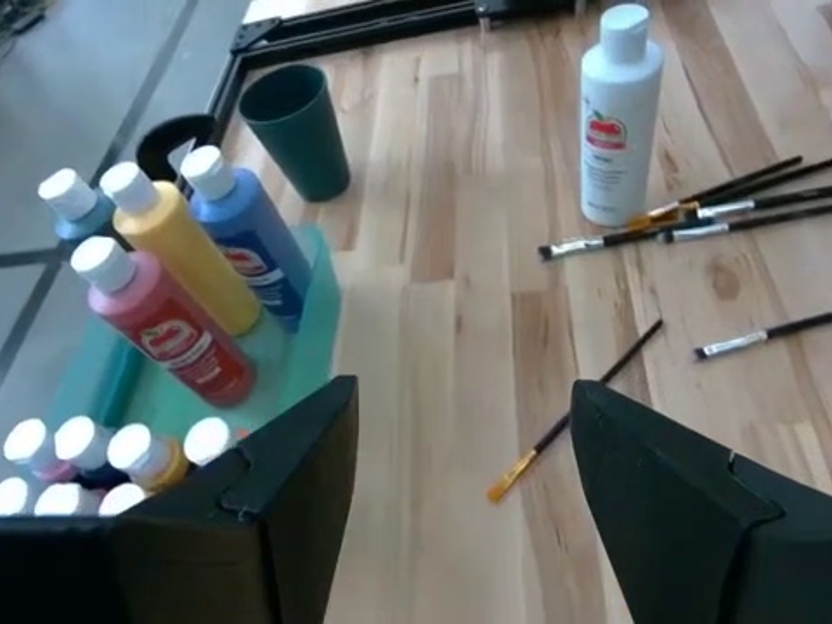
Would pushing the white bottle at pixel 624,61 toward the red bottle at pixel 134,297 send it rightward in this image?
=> No
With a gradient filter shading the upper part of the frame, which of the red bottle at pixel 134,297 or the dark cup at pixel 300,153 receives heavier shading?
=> The dark cup
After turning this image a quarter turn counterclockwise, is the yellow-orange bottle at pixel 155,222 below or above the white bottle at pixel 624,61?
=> Below
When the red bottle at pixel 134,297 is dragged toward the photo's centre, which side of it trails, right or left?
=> Left
